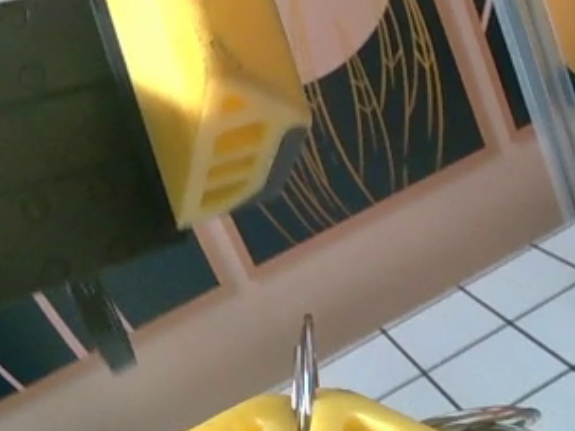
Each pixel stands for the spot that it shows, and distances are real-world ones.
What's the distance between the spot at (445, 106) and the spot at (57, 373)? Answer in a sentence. My estimate is 519 mm.
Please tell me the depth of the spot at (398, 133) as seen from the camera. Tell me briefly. About 847 mm from the camera.
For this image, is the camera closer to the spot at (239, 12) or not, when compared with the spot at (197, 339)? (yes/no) Yes
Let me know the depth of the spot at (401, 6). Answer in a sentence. The spot at (401, 6) sits about 810 mm away.
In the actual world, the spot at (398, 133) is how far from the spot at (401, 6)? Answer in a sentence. My estimate is 141 mm.
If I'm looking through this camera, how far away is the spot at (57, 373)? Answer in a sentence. I'd estimate 805 mm.
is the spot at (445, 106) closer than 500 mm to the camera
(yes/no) No
